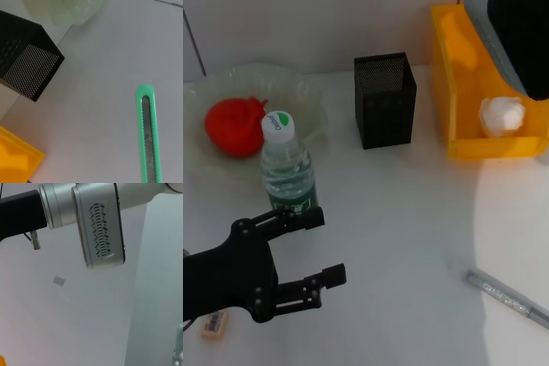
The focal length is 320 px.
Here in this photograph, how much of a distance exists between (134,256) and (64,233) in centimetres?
19.4

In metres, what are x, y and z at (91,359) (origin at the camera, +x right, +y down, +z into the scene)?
(-0.001, 0.221, 0.820)

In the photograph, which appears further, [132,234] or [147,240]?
[147,240]

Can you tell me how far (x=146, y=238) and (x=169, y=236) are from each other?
0.167 meters

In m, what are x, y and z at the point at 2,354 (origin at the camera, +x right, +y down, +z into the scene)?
(-0.239, 0.216, 0.835)

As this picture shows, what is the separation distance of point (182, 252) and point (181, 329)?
2.044ft

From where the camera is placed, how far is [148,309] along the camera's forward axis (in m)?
2.511

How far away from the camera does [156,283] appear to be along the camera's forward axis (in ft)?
8.218

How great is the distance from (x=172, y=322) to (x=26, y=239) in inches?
73.93

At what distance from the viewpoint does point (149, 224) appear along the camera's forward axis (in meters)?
2.488

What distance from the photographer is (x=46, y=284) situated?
840 mm

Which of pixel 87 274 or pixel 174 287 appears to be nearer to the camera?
pixel 87 274

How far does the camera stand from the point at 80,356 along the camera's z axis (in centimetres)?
82.2

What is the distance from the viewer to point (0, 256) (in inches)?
33.79

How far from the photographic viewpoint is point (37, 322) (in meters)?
0.834

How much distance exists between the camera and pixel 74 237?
84.4cm

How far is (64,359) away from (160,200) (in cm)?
191.8

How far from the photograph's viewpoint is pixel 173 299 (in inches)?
98.14

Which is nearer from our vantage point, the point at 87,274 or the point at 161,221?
the point at 87,274

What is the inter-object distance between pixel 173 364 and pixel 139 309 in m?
0.496

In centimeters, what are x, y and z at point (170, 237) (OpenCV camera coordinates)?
(59.2, -27.9, 248.0)
